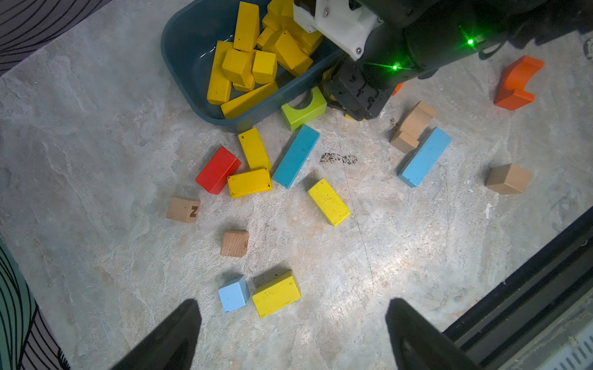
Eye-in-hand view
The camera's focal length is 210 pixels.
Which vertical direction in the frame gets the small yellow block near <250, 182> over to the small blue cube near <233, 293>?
down
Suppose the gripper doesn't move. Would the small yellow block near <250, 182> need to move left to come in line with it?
nope
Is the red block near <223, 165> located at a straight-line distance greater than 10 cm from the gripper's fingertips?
yep
